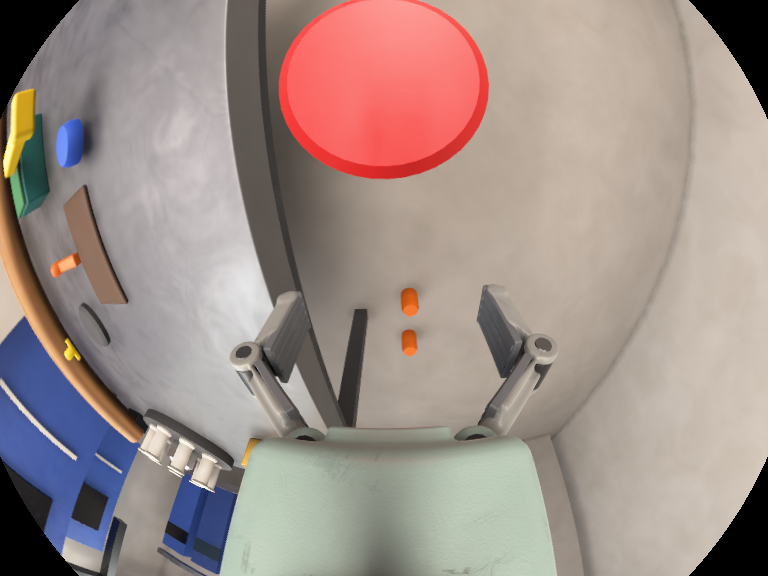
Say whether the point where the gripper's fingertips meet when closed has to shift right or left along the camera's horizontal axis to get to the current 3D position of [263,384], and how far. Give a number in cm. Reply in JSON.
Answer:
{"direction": "left", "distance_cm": 4.8}

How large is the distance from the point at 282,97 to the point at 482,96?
0.212 feet

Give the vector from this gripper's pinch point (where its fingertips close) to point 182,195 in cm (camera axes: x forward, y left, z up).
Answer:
(0.6, 16.0, 8.1)

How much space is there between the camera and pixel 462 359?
4.176ft

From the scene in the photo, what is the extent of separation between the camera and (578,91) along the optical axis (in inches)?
21.23

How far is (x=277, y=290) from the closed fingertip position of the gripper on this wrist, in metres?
0.12

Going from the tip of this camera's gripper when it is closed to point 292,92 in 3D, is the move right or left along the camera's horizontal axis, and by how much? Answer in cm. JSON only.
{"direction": "left", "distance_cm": 3.3}

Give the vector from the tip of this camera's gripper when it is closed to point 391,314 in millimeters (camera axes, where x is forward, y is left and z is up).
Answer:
(978, -29, -108)

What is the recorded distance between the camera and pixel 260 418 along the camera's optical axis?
316mm

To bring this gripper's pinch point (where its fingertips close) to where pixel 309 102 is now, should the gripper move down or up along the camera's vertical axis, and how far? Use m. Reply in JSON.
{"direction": "up", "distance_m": 0.067}

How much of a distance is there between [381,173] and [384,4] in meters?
0.06

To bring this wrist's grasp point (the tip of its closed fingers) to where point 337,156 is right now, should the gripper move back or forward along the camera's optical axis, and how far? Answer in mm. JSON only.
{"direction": "back", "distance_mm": 65}

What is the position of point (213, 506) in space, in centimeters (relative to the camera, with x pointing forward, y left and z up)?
(115.0, 137.7, -176.5)

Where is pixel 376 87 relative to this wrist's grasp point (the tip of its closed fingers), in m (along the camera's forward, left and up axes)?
(-0.077, 0.007, 0.070)

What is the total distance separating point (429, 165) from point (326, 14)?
6.4cm

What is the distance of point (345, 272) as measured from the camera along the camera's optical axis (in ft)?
3.30

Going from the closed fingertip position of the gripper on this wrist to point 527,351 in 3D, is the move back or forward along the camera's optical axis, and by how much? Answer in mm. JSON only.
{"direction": "back", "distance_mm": 50}

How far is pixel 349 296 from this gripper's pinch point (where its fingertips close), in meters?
0.94

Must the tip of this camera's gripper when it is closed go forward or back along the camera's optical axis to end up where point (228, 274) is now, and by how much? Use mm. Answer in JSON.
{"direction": "forward", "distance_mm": 44}

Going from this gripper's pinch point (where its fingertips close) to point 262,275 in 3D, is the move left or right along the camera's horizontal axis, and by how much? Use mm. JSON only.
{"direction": "left", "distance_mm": 98}
